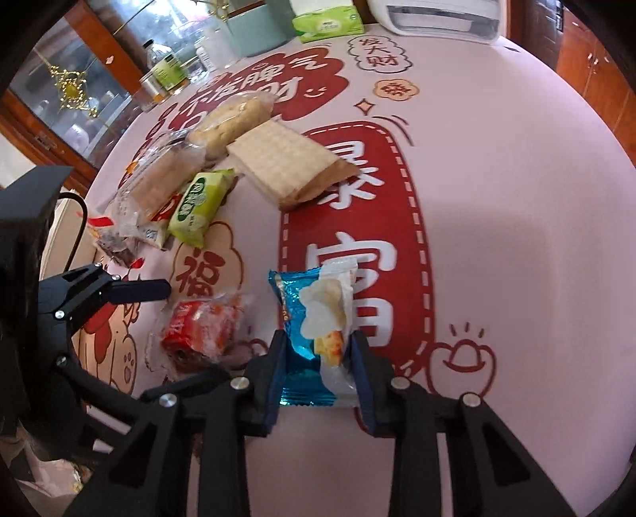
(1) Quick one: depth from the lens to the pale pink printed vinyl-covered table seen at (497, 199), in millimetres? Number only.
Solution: 131
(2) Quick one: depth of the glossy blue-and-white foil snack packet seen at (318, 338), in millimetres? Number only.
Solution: 108
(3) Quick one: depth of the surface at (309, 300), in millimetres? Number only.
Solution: 117
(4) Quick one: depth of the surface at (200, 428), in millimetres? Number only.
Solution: 63
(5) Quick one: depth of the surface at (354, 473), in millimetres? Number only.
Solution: 101
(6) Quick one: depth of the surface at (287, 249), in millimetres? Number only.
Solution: 159
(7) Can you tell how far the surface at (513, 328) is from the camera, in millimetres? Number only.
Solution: 104
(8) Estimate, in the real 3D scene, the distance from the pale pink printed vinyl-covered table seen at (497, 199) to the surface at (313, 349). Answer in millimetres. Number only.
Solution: 156
